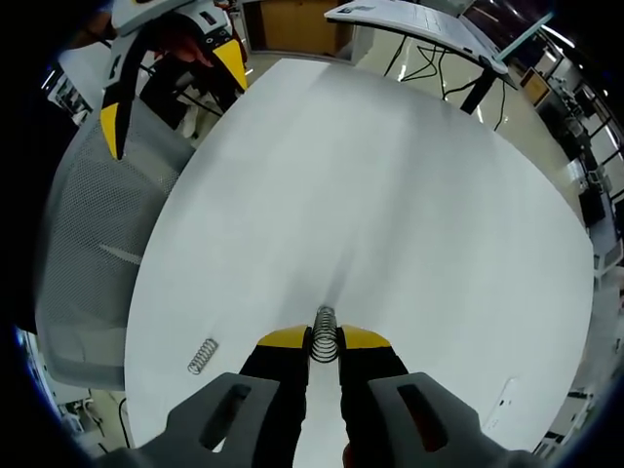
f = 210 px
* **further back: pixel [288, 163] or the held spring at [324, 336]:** pixel [288, 163]
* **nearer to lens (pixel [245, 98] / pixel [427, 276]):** pixel [427, 276]
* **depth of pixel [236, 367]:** 7 inches
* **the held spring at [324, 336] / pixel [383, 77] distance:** 16 inches
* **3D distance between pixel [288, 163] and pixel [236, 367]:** 9 inches
